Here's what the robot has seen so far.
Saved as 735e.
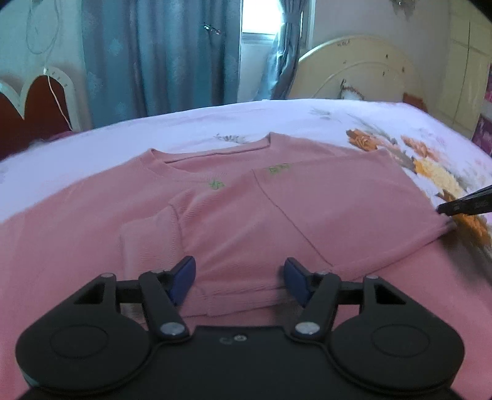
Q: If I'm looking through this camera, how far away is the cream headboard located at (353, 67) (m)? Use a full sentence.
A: The depth at the cream headboard located at (353, 67) is 1.308 m.
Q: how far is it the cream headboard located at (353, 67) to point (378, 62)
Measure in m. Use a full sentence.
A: The 3D distance between the cream headboard located at (353, 67) and point (378, 62) comes to 0.302 m.
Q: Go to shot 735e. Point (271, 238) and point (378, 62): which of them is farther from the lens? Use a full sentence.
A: When point (271, 238) and point (378, 62) are compared by camera distance, the farther is point (378, 62).
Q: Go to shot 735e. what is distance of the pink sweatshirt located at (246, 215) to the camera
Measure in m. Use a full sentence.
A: Measured from the camera, the pink sweatshirt located at (246, 215) is 0.212 m away.
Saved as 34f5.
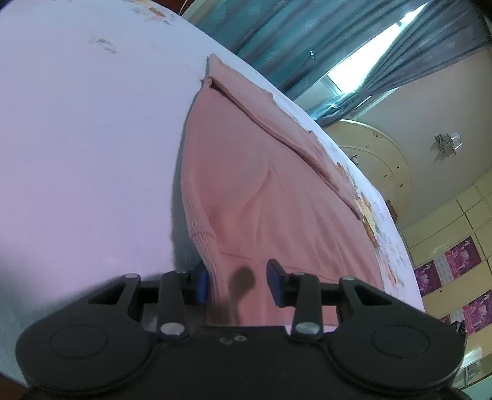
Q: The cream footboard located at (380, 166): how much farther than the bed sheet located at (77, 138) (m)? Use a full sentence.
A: Seen from the camera, the cream footboard located at (380, 166) lies further off than the bed sheet located at (77, 138) by about 1.845 m.
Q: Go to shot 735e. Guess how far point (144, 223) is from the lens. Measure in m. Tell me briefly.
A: The camera sees point (144, 223) at a depth of 0.198 m.
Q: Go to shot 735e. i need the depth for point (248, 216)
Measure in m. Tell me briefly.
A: The depth of point (248, 216) is 0.210 m.
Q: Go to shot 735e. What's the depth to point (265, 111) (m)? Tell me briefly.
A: The z-distance from the camera to point (265, 111) is 0.455 m.
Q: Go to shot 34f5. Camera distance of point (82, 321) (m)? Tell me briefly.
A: The distance between the lens and point (82, 321) is 0.054 m.
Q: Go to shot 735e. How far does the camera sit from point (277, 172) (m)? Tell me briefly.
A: The range from the camera to point (277, 172) is 0.269 m.
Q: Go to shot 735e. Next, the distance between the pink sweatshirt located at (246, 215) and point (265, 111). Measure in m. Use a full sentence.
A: The pink sweatshirt located at (246, 215) and point (265, 111) sit about 0.328 m from each other.
